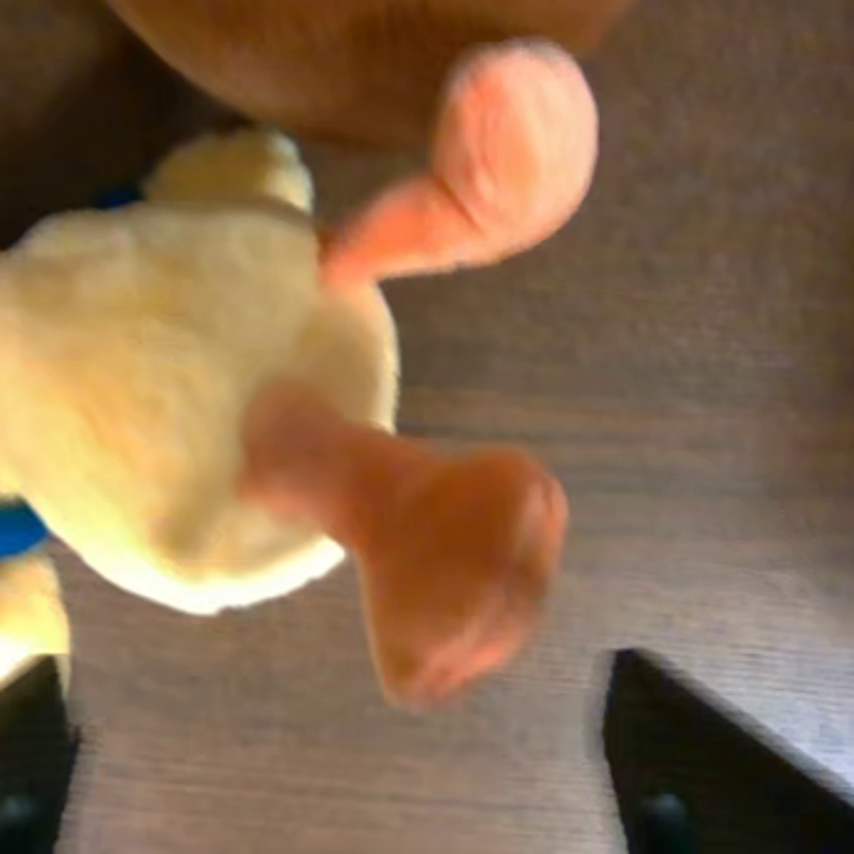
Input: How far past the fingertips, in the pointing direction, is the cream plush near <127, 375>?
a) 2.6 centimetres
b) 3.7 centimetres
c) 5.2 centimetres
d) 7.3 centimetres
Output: b) 3.7 centimetres
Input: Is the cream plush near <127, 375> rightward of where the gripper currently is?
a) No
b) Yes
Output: a) No
